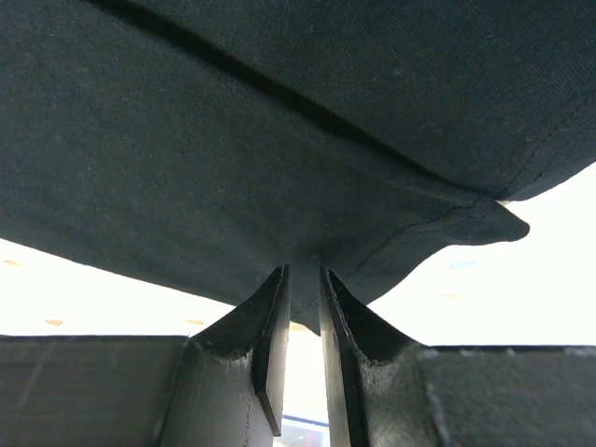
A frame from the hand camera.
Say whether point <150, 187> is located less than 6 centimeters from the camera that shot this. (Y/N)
N
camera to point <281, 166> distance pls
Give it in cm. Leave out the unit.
12.0
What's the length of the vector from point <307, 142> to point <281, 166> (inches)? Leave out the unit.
0.5
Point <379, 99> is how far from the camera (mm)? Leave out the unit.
98
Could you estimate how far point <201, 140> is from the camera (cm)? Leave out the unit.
11.7
